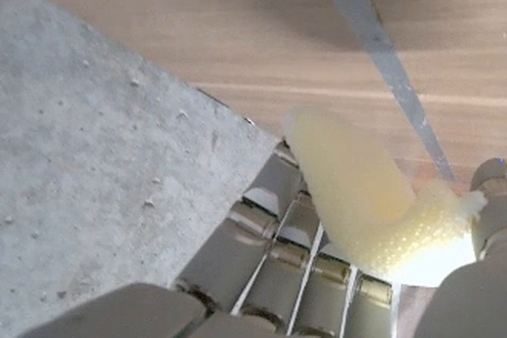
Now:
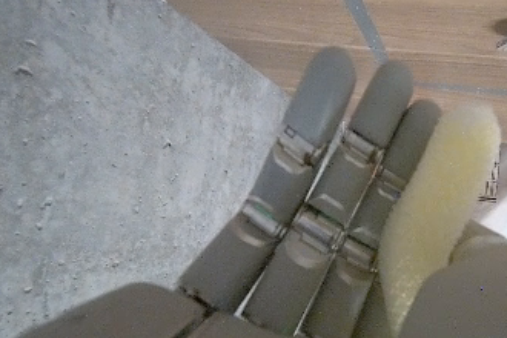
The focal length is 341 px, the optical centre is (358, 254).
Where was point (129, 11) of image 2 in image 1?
[227, 138]
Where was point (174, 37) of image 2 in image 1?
[258, 151]
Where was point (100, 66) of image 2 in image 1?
[202, 188]
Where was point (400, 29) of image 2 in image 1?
[466, 155]
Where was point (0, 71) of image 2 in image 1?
[132, 207]
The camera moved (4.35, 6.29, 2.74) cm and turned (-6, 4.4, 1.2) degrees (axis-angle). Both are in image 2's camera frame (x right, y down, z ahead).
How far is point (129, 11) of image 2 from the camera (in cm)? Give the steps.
Match in image 1: (227, 138)
Lens distortion: small, but non-square pixels can throw off triangulation
Estimated depth: about 33.6 cm
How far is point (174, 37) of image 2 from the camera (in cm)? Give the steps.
Match in image 1: (258, 151)
Lens distortion: small, but non-square pixels can throw off triangulation
Estimated depth: about 38.8 cm
